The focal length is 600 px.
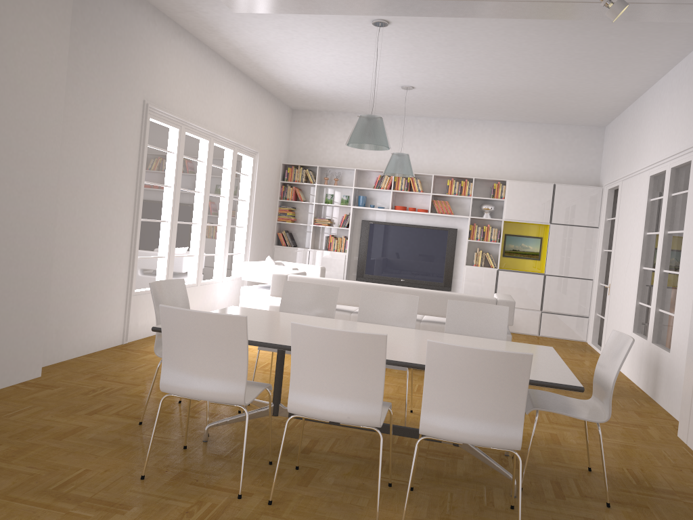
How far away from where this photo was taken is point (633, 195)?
763cm

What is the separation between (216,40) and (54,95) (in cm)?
292

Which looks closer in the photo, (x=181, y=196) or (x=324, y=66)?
(x=181, y=196)

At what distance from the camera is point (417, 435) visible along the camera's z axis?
379 cm

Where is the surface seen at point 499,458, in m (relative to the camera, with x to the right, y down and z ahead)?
(1.01, 1.39, 3.96)

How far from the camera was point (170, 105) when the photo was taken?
6.67m

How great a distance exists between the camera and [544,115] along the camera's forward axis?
9420 mm

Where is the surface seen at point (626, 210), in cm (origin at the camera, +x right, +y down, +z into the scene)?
(370, -49, 793)

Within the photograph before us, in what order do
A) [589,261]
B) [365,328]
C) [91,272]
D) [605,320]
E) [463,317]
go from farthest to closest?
[589,261] → [605,320] → [91,272] → [463,317] → [365,328]

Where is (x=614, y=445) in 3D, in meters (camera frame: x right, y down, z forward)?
(1.99, 1.47, 4.45)

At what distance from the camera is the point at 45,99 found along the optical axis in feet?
14.9

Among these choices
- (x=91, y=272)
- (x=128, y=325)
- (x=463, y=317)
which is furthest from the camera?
(x=128, y=325)

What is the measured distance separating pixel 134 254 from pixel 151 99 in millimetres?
1624

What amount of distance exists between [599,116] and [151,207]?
6.71 metres

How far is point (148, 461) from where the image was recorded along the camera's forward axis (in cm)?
336

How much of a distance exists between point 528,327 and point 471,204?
220 centimetres

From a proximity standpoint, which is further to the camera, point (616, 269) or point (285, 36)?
point (616, 269)

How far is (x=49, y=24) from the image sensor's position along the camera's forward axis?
450 centimetres

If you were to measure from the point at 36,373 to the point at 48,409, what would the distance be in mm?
840

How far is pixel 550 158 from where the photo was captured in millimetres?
10028

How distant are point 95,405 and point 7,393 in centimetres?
67

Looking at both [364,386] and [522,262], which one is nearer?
[364,386]

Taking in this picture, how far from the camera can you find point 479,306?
4.75m
